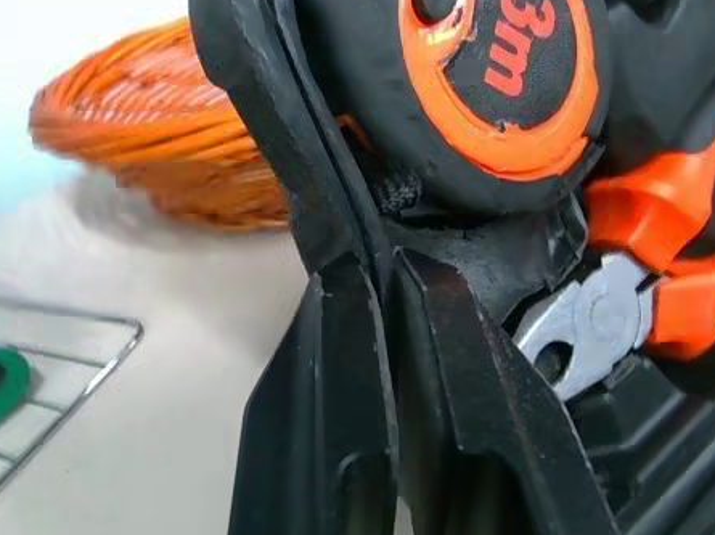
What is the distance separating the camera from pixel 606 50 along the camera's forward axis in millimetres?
111

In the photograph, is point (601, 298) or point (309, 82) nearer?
point (309, 82)

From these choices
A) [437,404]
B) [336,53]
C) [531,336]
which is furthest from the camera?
[531,336]

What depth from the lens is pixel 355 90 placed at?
89 mm

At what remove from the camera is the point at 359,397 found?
0.210 ft

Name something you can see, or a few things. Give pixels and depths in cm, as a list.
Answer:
- tape measure (503, 31): 10.0 cm

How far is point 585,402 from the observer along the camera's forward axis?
0.405 ft

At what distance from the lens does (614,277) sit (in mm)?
121

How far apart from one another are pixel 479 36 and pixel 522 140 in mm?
18

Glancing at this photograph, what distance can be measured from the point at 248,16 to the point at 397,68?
0.022 metres

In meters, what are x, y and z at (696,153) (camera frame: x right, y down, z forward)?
(0.065, -0.022, 0.124)

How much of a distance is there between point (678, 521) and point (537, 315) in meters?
0.046

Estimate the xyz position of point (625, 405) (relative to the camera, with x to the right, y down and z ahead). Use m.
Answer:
(0.051, 0.026, 0.124)

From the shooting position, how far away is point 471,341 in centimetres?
7.2

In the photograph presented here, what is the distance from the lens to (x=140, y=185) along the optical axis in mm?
261

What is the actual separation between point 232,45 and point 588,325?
0.080 meters

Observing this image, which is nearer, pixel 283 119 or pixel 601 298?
pixel 283 119

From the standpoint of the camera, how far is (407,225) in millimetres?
102
